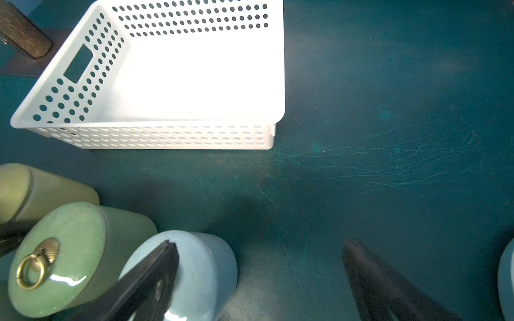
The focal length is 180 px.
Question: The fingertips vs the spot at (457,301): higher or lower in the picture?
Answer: higher

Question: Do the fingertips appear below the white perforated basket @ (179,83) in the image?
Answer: yes

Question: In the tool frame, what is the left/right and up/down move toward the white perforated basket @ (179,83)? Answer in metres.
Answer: 0.149 m left and 0.048 m up

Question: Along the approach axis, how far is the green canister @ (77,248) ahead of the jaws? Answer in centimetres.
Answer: 3.9 cm

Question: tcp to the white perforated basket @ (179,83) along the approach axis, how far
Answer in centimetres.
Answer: 29.8 cm

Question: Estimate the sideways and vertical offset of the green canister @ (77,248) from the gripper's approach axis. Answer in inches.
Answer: 6.0 in left and 1.8 in down

